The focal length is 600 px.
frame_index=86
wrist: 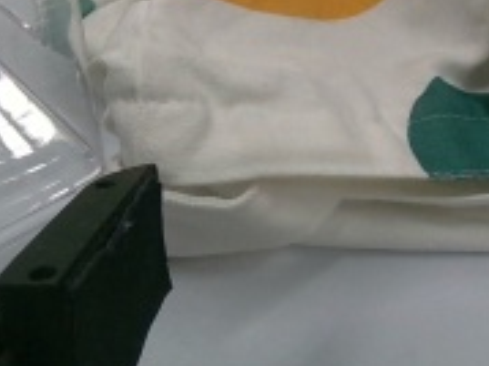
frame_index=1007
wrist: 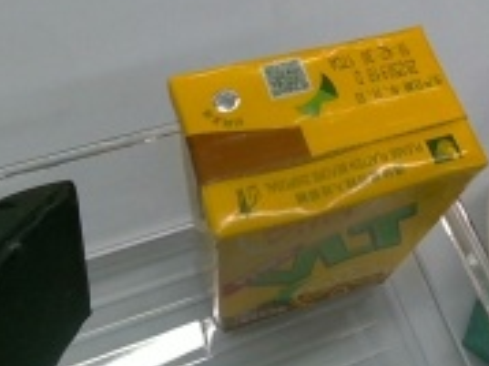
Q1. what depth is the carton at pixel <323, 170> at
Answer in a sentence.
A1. The camera is separated from the carton at pixel <323, 170> by 5.1 inches.

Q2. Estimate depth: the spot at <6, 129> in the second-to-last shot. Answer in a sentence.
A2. Along the camera's viewing axis, the spot at <6, 129> in the second-to-last shot is 8.9 inches out.

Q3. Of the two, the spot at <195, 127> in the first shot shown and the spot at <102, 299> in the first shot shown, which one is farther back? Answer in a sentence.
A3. Ranking the spot at <195, 127> in the first shot shown and the spot at <102, 299> in the first shot shown by depth, the farther comes out as the spot at <195, 127> in the first shot shown.

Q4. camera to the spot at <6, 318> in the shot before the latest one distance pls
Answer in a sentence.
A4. The camera is separated from the spot at <6, 318> in the shot before the latest one by 2.8 inches.

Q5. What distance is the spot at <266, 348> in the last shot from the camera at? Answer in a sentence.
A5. The spot at <266, 348> in the last shot lies at roughly 8.8 inches from the camera.

